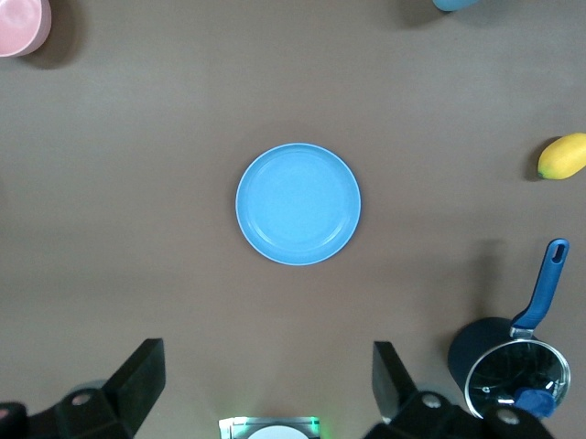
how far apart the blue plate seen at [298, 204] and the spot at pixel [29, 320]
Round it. Estimated: 53 cm.
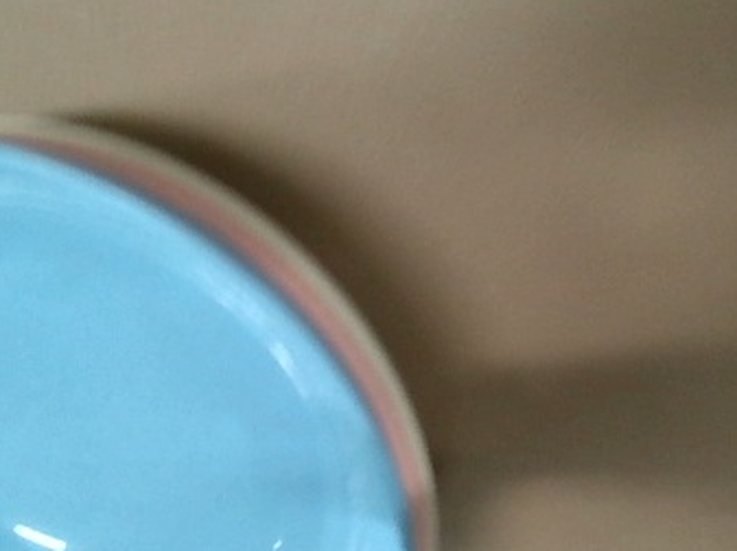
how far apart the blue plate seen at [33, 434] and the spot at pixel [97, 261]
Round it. Estimated: 7 cm.
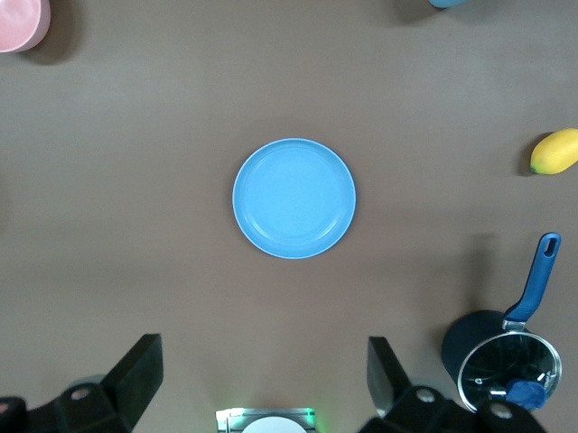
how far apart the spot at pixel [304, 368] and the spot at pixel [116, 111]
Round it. Estimated: 56 cm.
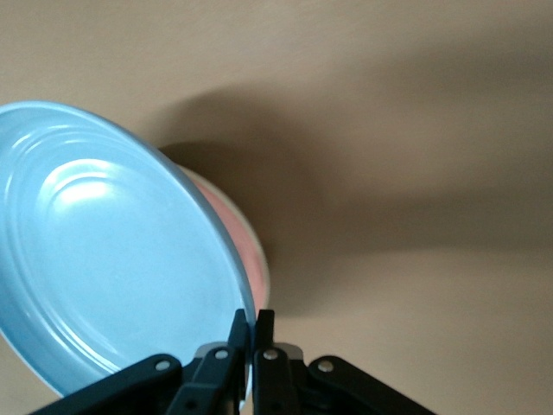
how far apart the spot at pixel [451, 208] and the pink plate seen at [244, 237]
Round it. Estimated: 15 cm.
